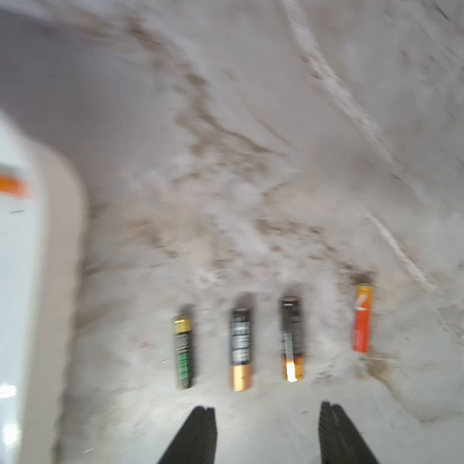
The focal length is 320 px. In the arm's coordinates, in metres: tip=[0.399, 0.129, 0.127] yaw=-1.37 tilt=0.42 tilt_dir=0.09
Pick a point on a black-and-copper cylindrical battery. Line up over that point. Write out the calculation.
Black-and-copper cylindrical battery: at (241, 320)
Spot straight below the gripper: (262, 312)
Gap right in the picture ≈ -0.014 m
Gap up in the picture ≈ -0.001 m
Picture right, in the arm's axes = (cos(yaw), sin(yaw)) = (cos(-1.37), sin(-1.37)) = (0.199, -0.980)
Picture up, in the arm's axes = (-sin(yaw), cos(yaw)) = (0.980, 0.199)
Move = gap right × picture right + gap up × picture up = -0.014 × (0.199, -0.980) + (-0.001) × (0.980, 0.199) = (-0.004, 0.014) m
Goal = tip + move = (0.399, 0.129) + (-0.004, 0.014) = (0.395, 0.143) m
Distance to move = √((-0.004)² + 0.014²) = 0.015 m
Lined up before the move (within 0.02 m)? 0.015 < 0.02, so yes
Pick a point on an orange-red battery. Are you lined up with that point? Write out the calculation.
Orange-red battery: at (364, 291)
Spot straight below the gripper: (262, 312)
Gap right in the picture ≈ 0.066 m
Gap up in the picture ≈ 0.015 m
Picture right, in the arm's axes = (cos(yaw), sin(yaw)) = (cos(-1.37), sin(-1.37)) = (0.199, -0.980)
Picture up, in the arm's axes = (-sin(yaw), cos(yaw)) = (0.980, 0.199)
Move = gap right × picture right + gap up × picture up = 0.066 × (0.199, -0.980) + 0.015 × (0.980, 0.199) = (0.028, -0.062) m
Goal = tip + move = (0.399, 0.129) + (0.028, -0.062) = (0.427, 0.067) m
Distance to move = √(0.028² + (-0.062)²) = 0.068 m
Lined up (within 0.02 m)? 0.068 ≥ 0.02, so no
